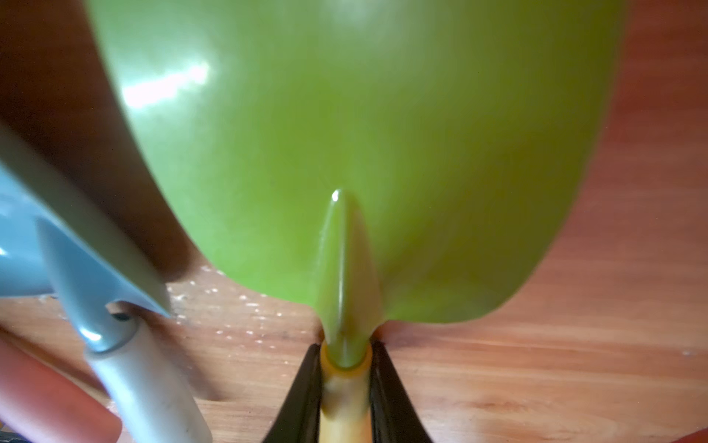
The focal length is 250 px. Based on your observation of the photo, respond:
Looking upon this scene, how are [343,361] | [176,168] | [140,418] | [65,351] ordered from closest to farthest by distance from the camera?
[176,168] < [343,361] < [140,418] < [65,351]

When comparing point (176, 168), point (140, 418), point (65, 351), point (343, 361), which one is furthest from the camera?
point (65, 351)

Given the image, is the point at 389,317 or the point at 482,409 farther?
the point at 482,409

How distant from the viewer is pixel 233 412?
165mm

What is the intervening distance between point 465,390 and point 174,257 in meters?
0.127

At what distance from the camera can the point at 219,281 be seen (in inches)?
3.12

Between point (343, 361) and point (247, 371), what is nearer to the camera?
point (343, 361)

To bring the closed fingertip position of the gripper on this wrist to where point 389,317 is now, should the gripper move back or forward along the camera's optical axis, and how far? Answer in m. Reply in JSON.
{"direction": "back", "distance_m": 0.028}

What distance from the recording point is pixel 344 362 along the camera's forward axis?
7.3 cm

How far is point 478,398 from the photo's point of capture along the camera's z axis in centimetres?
11.6

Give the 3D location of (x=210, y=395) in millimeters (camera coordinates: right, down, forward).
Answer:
(-82, 101, 149)

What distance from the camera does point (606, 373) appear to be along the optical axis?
0.092m

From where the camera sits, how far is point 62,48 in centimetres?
4.2

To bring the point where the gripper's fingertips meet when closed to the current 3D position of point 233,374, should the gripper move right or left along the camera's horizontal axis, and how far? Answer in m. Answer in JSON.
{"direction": "left", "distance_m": 0.058}

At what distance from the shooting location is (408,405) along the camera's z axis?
0.214 ft

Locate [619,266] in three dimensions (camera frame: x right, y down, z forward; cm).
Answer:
(6.6, 1.1, 6.0)

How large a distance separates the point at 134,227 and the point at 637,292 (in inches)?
5.29

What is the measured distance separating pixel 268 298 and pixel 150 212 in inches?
1.60

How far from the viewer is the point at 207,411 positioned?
0.170 m

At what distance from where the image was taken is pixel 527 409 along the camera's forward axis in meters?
0.119

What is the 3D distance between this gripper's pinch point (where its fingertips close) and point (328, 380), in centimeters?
2.1

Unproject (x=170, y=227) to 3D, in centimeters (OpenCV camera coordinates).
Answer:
(-4.7, 0.3, 6.6)

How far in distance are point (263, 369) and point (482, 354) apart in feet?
0.315

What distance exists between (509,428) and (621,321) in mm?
102

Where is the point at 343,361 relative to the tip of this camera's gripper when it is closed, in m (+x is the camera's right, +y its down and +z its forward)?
(-0.002, -0.011, -0.022)
